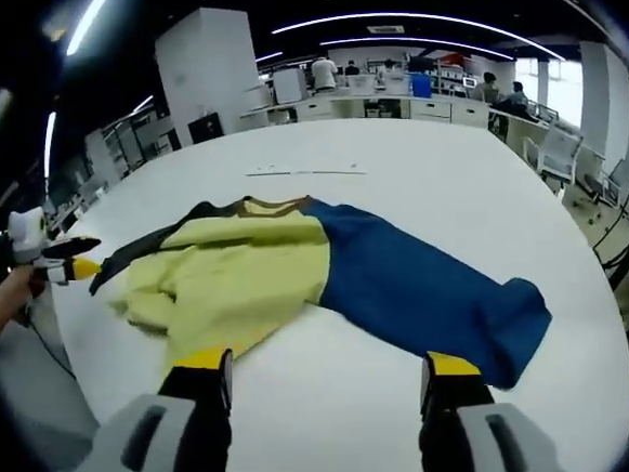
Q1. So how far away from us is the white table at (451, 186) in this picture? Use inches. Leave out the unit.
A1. 13.8

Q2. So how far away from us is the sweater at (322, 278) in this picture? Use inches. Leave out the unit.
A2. 8.9

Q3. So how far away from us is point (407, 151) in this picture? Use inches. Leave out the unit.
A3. 20.1

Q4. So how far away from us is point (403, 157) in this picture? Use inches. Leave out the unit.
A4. 18.8

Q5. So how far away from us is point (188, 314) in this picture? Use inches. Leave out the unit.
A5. 7.3

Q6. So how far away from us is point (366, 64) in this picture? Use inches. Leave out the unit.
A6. 183.9

